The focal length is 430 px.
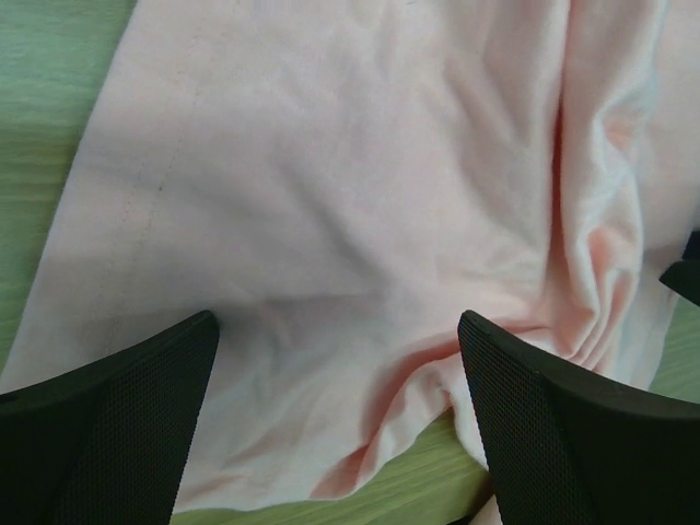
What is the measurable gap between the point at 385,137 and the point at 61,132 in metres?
0.11

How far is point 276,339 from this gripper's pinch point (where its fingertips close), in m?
0.03

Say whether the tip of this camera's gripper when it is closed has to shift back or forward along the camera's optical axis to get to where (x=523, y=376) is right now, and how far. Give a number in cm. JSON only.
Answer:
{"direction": "back", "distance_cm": 5.6}

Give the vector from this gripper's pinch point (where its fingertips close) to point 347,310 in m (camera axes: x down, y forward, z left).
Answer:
(-0.001, 0.029, -0.004)

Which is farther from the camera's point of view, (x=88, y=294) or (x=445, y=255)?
(x=445, y=255)

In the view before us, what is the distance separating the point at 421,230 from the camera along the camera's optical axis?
0.607 ft

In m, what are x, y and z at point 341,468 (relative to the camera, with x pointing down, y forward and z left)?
(0.095, 0.202, 0.005)

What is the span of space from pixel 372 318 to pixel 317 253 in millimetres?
42

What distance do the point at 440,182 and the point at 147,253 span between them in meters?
0.12

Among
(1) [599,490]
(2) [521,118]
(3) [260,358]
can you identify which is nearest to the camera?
(1) [599,490]

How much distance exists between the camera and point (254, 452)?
177mm

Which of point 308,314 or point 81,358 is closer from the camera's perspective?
point 81,358

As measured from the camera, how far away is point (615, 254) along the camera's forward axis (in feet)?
0.73

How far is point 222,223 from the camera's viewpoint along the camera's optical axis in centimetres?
14.6

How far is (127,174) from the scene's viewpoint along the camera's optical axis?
12.9cm

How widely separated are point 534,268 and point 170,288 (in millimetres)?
176

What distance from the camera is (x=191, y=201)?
0.458 ft

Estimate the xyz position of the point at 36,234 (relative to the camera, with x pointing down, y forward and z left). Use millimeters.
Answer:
(-10, 122, 91)

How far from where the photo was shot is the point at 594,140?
193 mm

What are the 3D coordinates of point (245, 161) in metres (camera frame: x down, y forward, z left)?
(-0.036, 0.144, 0.036)

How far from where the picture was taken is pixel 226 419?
16.6 cm

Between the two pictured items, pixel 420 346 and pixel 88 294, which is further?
pixel 420 346

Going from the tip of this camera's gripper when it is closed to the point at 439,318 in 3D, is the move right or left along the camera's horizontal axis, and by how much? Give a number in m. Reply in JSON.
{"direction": "right", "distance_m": 0.048}

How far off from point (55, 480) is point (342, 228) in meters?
0.12

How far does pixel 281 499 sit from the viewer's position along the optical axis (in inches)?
7.43

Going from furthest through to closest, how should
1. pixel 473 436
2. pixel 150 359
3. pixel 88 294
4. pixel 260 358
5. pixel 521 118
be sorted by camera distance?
1. pixel 473 436
2. pixel 521 118
3. pixel 260 358
4. pixel 88 294
5. pixel 150 359

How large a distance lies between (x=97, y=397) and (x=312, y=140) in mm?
106
